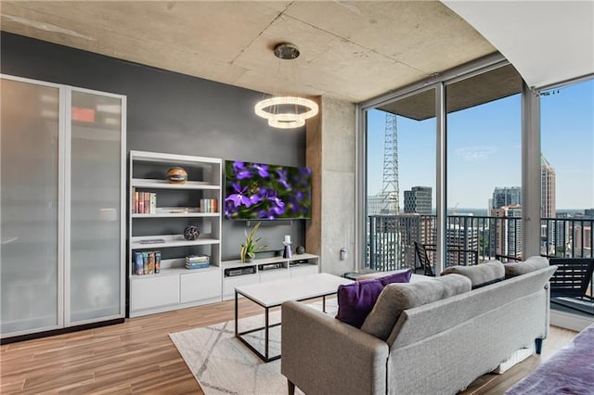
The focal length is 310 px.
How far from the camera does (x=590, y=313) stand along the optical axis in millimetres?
3100

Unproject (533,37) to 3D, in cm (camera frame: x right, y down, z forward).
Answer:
(186, -126, 245)

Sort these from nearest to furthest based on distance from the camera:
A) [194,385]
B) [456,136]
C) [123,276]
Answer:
[194,385] < [123,276] < [456,136]

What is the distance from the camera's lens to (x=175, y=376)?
90.5 inches

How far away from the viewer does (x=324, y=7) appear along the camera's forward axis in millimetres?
2764

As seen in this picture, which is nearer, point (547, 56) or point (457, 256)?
point (547, 56)

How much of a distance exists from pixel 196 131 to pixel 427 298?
12.1 ft

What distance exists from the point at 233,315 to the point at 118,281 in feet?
4.26

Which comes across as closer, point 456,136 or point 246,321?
point 246,321

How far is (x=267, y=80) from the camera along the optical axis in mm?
4426

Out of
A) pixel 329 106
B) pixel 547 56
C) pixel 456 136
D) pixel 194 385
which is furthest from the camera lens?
pixel 329 106

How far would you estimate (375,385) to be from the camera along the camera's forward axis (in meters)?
1.44

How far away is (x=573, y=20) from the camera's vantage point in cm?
221

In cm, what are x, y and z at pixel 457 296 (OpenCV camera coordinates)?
(90, 56, 175)

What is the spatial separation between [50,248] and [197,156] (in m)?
1.95

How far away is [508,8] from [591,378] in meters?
2.24

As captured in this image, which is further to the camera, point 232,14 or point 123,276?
point 123,276

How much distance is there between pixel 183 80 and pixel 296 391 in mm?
3913

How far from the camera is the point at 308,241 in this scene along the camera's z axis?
206 inches

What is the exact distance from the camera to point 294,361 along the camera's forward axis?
1.92 metres

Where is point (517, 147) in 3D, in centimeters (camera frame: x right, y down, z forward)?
(254, -57, 357)

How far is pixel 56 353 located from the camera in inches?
105

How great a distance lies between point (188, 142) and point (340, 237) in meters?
2.84
